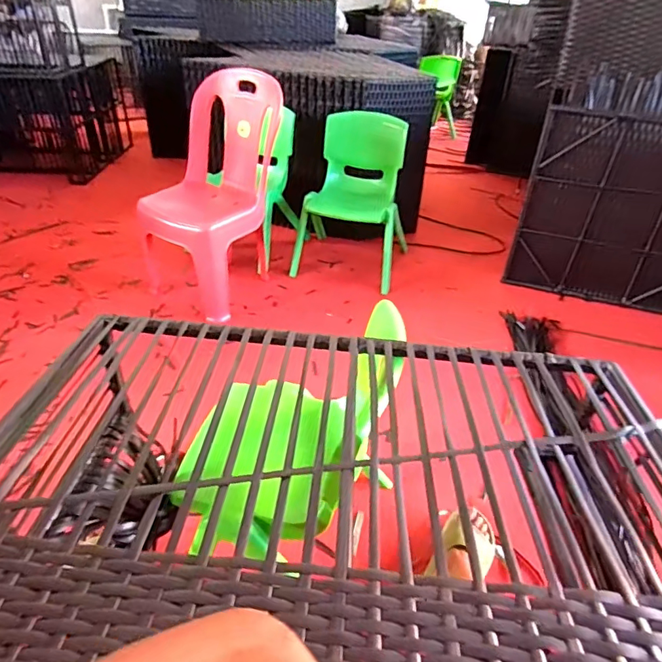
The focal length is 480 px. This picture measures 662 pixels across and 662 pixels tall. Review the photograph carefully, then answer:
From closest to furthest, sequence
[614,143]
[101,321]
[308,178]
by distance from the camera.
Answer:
[101,321] < [614,143] < [308,178]

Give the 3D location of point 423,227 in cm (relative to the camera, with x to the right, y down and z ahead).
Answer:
(42.7, -48.2, 224.5)

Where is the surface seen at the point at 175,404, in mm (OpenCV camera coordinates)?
(-294, 139, 913)

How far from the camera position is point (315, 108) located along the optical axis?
178.3 cm

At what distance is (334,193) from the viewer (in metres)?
1.75

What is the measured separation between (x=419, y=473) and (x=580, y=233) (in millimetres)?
1131

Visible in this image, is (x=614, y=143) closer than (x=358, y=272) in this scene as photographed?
Yes

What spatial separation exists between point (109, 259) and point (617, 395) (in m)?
1.77

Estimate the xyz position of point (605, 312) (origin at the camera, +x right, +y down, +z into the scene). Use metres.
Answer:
(0.924, -0.061, 1.631)

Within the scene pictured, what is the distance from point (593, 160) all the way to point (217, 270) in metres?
1.19

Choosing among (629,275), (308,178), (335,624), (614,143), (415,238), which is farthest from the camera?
(415,238)

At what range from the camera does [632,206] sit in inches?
59.36

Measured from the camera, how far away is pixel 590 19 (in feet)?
4.88

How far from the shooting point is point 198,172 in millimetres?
1624

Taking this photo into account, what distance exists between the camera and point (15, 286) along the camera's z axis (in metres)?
1.67

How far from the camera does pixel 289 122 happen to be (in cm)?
169.4

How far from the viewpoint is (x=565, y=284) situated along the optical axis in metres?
1.68

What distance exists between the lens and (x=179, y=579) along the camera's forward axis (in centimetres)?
35.7

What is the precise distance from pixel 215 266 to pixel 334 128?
2.252ft

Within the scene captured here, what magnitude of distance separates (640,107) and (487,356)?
3.985 ft

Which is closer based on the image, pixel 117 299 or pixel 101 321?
pixel 101 321

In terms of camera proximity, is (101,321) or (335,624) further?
(101,321)

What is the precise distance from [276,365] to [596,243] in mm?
1190
